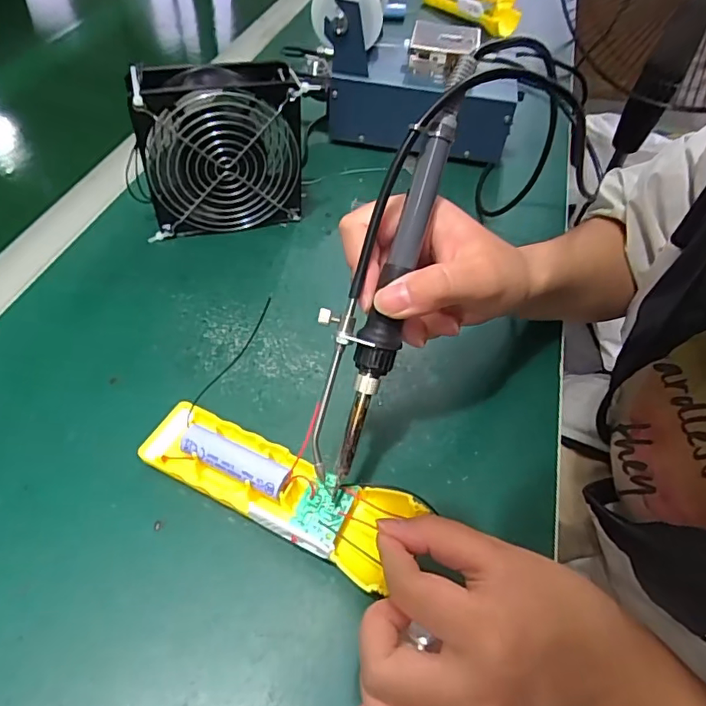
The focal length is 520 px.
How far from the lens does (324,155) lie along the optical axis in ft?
1.744

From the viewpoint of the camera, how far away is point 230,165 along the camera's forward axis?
1.332ft

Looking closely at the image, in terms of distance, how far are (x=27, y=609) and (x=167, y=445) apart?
103 millimetres

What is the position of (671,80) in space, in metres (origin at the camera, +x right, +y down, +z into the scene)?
(0.465, -0.399, 0.767)

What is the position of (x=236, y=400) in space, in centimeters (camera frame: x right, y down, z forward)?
(-7.7, 3.2, 34.7)

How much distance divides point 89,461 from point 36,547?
0.055 metres

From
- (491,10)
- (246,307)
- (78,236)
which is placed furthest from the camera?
(491,10)

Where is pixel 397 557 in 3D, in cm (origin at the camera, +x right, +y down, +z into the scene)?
(2.0, 9.3, 23.9)

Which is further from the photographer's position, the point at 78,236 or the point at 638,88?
the point at 638,88

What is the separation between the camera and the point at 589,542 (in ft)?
1.196

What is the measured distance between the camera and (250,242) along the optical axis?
448 millimetres

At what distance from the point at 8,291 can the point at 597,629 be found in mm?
434

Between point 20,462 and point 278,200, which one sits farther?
point 278,200

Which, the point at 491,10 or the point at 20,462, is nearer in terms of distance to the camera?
the point at 20,462

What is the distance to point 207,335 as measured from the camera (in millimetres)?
381

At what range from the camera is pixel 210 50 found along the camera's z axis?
134.0cm

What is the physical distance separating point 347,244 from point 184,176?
0.212 meters

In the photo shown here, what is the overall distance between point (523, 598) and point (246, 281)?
299mm

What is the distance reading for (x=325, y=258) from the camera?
0.446m

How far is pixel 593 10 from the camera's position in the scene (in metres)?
0.698

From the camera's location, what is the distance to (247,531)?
298mm

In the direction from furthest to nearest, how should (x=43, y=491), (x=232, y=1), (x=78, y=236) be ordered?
(x=232, y=1)
(x=78, y=236)
(x=43, y=491)
